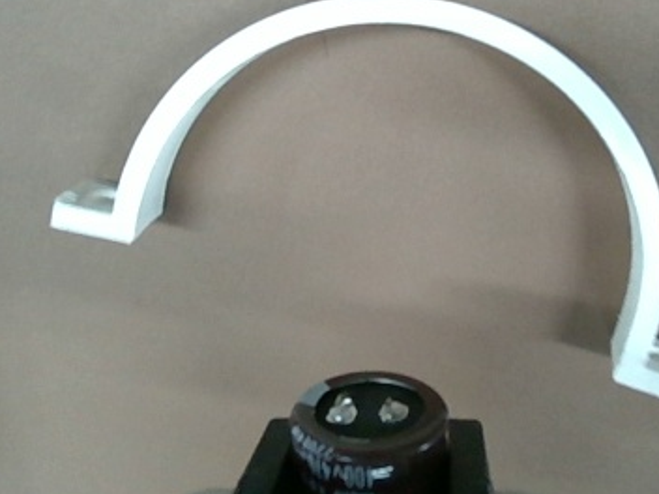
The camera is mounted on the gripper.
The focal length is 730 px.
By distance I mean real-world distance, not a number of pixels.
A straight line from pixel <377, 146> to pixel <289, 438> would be 99 mm long.
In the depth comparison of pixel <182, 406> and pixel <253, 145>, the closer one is pixel <253, 145>.
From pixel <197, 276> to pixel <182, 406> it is 51 mm.
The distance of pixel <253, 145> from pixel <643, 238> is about 119 mm.
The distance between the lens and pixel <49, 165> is 243 mm.
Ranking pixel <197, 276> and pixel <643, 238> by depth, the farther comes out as pixel <197, 276>.
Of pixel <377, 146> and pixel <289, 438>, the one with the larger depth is pixel <377, 146>.
